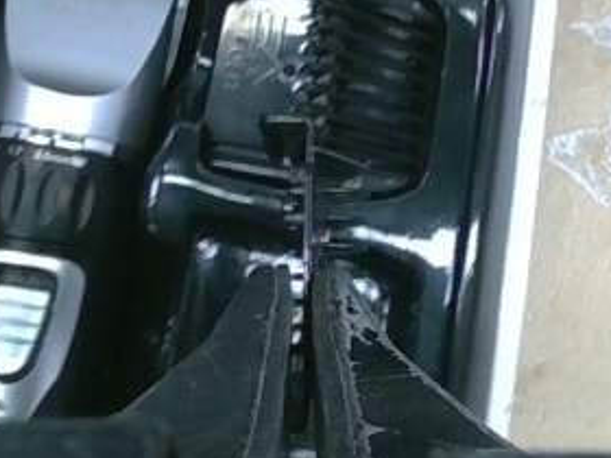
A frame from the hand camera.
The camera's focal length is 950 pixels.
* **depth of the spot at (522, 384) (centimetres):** 26.5
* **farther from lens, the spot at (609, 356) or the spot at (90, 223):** spot at (609, 356)
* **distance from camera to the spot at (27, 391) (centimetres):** 18.0
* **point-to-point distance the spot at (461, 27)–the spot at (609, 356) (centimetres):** 11.5
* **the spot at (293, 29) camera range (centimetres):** 19.9
